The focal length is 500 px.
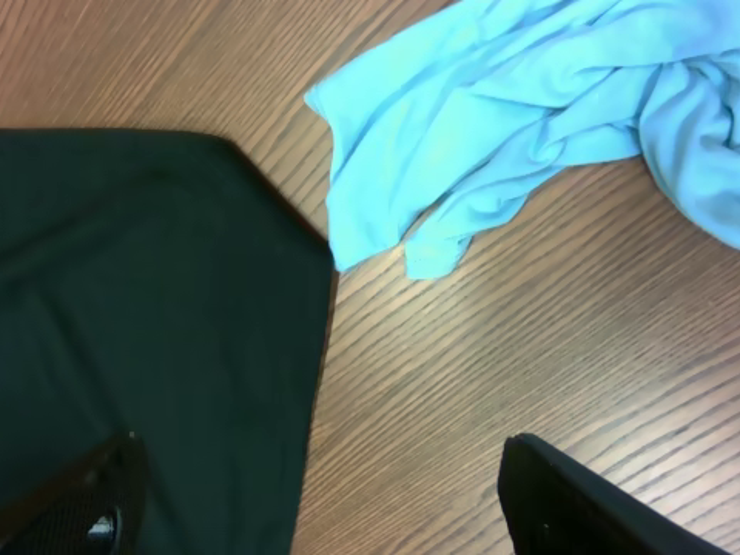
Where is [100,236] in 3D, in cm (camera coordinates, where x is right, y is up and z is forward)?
(-22.1, 3.4, 39.1)

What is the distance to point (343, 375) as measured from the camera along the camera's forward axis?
0.361 meters

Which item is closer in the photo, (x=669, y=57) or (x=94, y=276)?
(x=669, y=57)

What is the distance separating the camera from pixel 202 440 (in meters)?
0.400

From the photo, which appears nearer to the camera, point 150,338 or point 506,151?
point 506,151

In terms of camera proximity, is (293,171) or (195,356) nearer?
(293,171)

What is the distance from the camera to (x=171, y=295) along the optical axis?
38.4 cm

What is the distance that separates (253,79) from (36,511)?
325 millimetres

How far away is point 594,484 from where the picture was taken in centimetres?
7.3

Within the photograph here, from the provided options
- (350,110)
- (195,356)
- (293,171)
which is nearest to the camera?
(350,110)

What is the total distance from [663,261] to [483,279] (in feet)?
0.325

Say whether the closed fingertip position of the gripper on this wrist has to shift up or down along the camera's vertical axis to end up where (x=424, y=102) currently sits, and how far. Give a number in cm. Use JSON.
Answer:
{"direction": "up", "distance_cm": 13.4}

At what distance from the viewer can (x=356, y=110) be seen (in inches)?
12.11

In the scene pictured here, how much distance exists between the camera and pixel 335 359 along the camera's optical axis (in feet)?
1.183

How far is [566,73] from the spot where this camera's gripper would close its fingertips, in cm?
24.1

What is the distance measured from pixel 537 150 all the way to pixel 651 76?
65 mm

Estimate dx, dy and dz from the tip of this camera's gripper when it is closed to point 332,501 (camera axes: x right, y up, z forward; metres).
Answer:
(-0.020, -0.138, 0.289)

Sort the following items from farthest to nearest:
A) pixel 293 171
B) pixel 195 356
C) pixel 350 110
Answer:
pixel 195 356
pixel 293 171
pixel 350 110

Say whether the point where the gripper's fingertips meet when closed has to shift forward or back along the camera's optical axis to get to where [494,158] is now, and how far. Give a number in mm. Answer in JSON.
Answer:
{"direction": "forward", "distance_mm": 184}

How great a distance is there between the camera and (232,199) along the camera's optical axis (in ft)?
1.162

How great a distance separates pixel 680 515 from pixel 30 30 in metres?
0.577

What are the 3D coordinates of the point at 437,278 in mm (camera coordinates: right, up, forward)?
(43, 0, 331)

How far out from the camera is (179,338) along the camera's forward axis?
38.9 centimetres

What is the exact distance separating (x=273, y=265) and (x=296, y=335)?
2.10 inches

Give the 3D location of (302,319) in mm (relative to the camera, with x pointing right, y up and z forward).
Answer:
(-49, -30, 359)

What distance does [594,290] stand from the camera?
311mm

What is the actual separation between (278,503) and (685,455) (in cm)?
28.0
